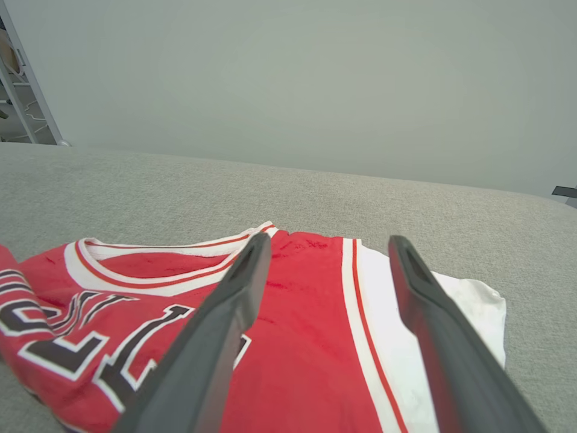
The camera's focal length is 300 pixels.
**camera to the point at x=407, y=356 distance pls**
~7.2 inches.

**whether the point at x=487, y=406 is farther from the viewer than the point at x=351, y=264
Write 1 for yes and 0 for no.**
0

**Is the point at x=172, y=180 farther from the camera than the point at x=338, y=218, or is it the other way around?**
The point at x=172, y=180.

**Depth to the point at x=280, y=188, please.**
~14.4 inches.

